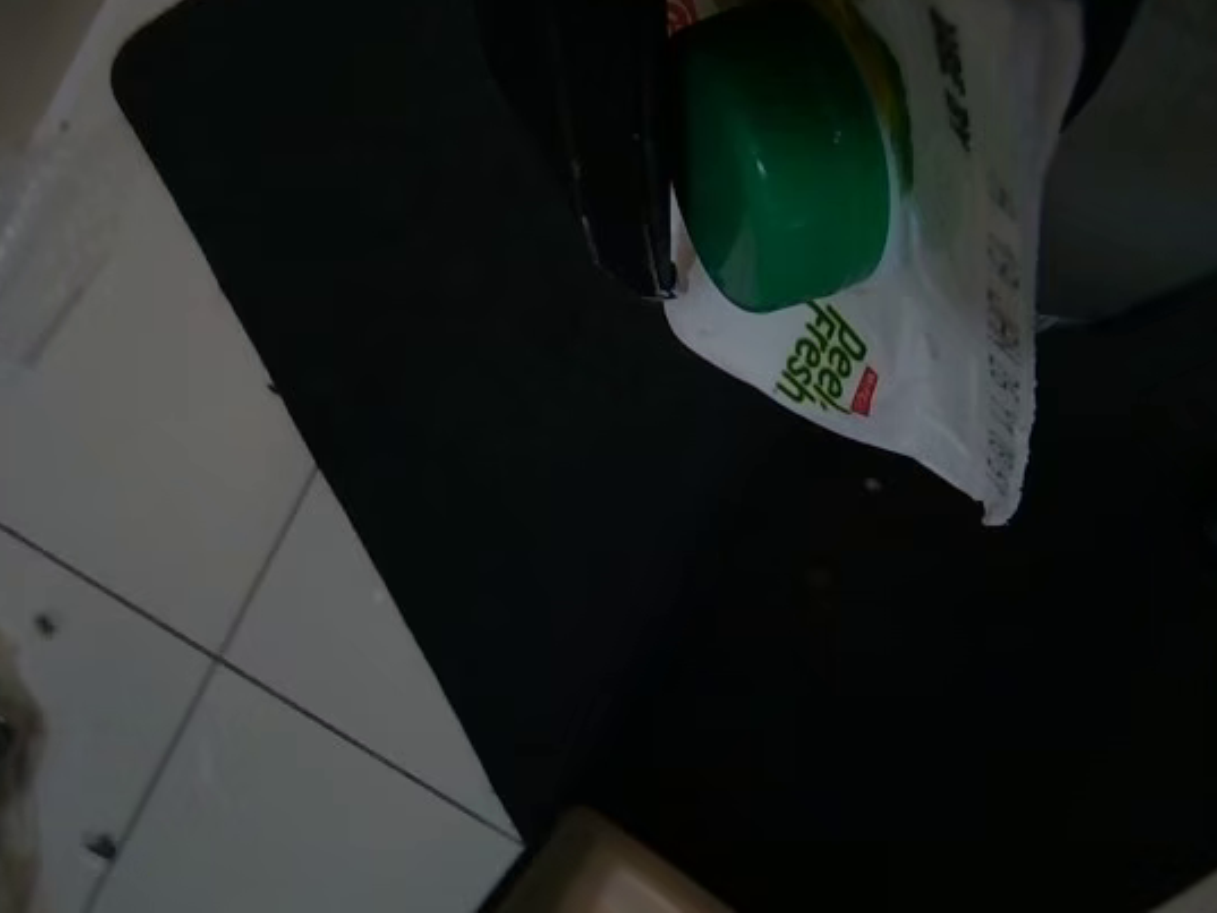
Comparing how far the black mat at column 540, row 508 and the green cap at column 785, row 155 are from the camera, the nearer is the green cap.
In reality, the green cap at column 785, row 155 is two centimetres wide.
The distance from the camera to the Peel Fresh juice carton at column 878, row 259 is eight centimetres.
